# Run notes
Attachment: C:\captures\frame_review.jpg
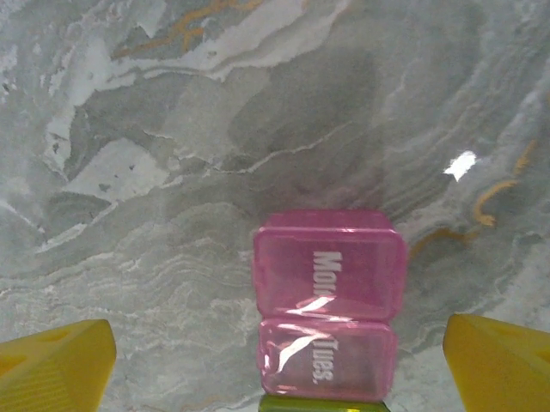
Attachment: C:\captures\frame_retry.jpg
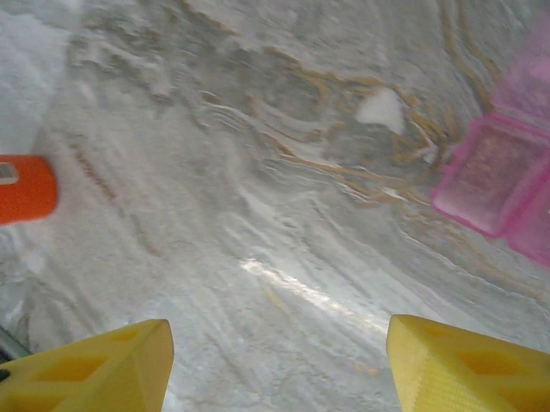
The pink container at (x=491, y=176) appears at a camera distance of 0.135 m.
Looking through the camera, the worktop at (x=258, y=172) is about 0.181 m away.
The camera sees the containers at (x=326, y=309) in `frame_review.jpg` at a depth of 0.093 m.
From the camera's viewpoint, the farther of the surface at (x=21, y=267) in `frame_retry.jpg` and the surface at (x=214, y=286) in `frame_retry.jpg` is the surface at (x=21, y=267) in `frame_retry.jpg`.
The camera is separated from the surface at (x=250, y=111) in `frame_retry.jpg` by 0.178 m.
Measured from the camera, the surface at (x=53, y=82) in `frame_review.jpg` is 0.105 m away.
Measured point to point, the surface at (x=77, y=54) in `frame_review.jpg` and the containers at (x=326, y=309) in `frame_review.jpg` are 0.106 m apart.
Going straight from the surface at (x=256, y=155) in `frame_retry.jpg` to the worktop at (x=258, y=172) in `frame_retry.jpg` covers 0.009 m.
